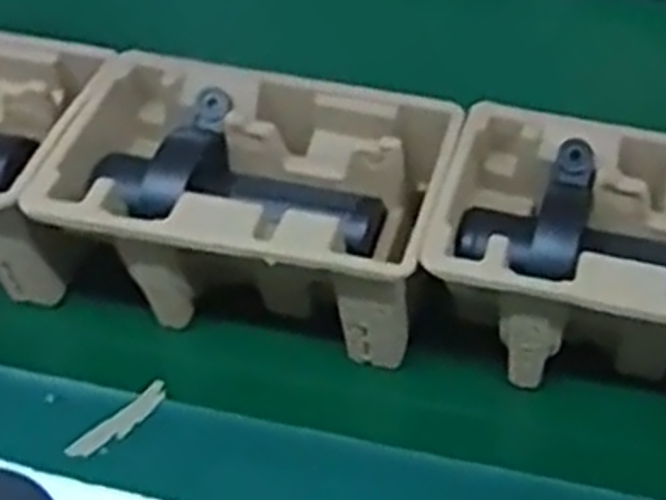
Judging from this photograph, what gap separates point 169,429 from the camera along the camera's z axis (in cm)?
59.7

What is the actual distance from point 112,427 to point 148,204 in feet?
0.427

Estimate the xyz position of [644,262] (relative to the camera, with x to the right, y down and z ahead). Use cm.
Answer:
(17.1, 0.7, 52.7)

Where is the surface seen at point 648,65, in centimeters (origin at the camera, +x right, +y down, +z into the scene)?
(33.5, -19.7, 102.6)

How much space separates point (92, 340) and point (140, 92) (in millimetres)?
163

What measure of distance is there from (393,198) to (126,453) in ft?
0.706

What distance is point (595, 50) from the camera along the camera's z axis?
1.031 metres

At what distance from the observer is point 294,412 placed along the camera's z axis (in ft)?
1.958

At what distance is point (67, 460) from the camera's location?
0.583 m

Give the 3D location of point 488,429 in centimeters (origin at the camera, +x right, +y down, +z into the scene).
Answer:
(9.5, 10.9, 59.8)

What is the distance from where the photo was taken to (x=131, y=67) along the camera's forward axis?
2.169ft

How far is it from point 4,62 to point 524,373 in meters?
0.389

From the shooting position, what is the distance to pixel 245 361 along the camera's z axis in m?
0.623

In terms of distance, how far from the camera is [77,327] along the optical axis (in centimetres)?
66.7

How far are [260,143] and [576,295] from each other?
0.735 ft

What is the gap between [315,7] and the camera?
1.114 m

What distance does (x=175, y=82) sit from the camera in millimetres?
650
